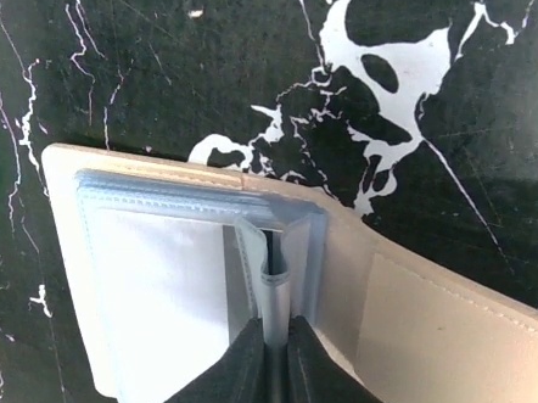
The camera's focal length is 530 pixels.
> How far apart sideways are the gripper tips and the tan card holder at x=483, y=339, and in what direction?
Roughly 5.2cm right.
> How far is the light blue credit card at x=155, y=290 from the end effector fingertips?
Looks like 3.8cm.
